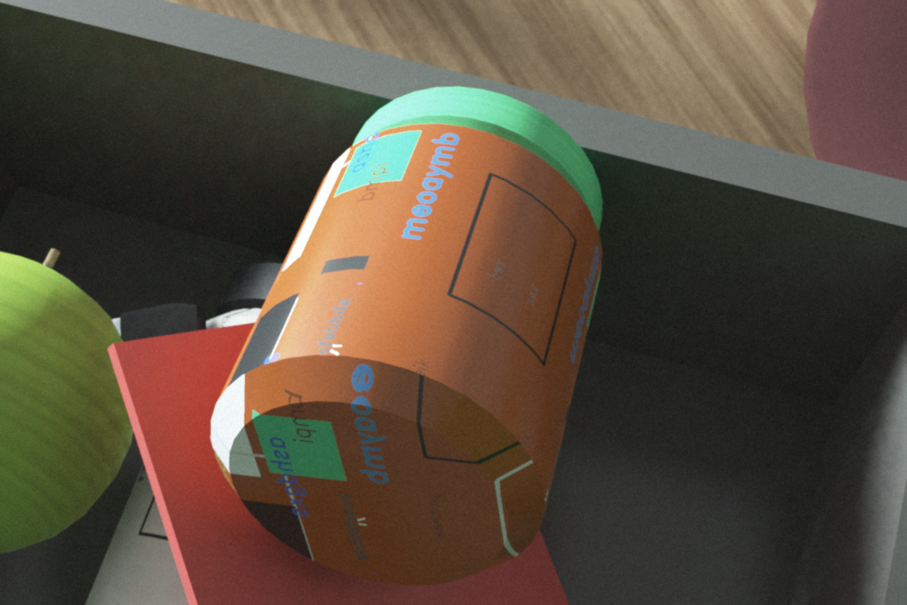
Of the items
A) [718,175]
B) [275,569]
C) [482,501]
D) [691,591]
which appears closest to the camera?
[482,501]

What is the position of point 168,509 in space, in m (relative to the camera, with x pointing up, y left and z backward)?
(-0.044, 0.060, -0.285)

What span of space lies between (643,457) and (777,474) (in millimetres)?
41

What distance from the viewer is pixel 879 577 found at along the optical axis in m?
0.287

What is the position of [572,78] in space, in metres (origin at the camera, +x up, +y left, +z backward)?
(0.078, -0.041, -0.469)

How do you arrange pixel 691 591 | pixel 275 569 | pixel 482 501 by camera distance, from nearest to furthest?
pixel 482 501 < pixel 275 569 < pixel 691 591

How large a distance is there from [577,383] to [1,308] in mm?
186

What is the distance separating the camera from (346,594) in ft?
0.991

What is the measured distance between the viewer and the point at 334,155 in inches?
14.31

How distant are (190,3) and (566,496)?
22.5cm

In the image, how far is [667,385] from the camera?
0.420 m

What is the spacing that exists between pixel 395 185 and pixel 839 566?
150 mm

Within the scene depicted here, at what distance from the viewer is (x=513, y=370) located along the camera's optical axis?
25.8cm

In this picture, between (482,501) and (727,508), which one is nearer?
(482,501)

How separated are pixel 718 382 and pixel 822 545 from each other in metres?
0.069

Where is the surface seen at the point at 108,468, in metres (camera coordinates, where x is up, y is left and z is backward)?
(-0.039, 0.082, -0.320)

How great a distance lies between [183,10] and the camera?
1.113 ft

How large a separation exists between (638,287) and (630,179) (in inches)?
2.37

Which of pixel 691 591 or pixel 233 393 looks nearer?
pixel 233 393

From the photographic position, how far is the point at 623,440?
1.355ft

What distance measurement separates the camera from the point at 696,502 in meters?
0.405

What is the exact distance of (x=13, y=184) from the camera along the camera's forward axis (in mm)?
451

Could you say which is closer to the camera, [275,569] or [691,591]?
[275,569]
